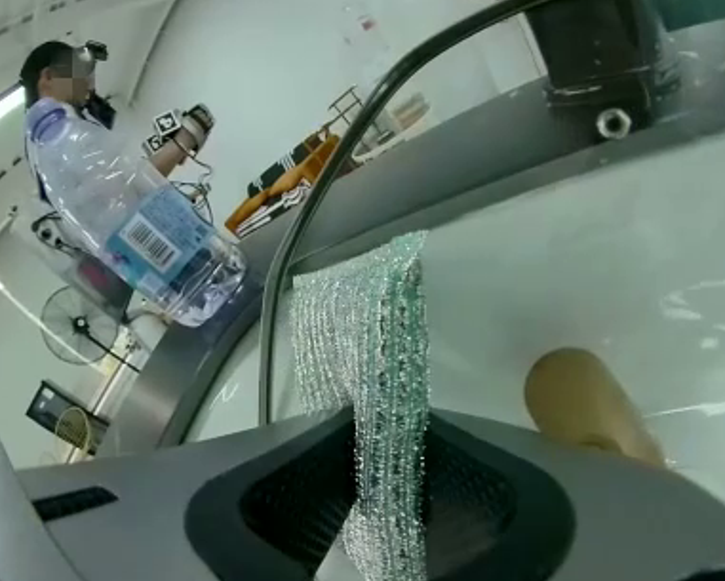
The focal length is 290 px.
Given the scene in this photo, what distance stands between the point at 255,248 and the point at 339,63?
2598 millimetres

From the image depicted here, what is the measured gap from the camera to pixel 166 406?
0.157m

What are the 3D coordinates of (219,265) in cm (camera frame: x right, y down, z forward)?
(-10.2, -1.6, 19.4)

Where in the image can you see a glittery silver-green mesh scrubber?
(366, 343)

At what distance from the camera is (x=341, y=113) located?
2.366m

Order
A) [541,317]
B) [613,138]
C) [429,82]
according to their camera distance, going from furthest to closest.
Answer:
[429,82] → [541,317] → [613,138]

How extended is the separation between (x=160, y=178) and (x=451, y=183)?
191 millimetres

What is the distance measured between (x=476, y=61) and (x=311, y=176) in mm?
1656

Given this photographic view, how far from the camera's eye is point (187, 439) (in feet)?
0.479

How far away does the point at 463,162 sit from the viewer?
111 millimetres

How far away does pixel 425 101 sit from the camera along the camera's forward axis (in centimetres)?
146.3

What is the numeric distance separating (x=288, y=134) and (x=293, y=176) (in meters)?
0.585

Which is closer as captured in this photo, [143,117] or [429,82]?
[429,82]

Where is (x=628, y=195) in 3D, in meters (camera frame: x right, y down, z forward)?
(0.092, -0.032, 0.073)

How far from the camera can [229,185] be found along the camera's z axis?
350.8cm

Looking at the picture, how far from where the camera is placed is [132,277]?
0.165 meters

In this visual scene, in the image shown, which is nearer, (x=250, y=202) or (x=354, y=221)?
(x=354, y=221)

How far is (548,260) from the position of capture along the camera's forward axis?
97 millimetres
